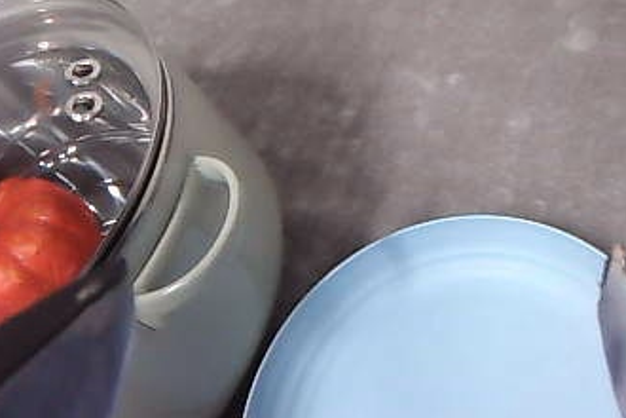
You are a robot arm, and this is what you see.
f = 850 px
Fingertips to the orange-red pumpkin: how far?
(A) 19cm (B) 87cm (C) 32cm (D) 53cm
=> C
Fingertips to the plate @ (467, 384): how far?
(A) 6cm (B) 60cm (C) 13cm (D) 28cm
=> D
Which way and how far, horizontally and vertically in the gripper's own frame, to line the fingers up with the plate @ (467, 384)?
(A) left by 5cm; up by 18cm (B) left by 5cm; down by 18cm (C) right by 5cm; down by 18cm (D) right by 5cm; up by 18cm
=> C
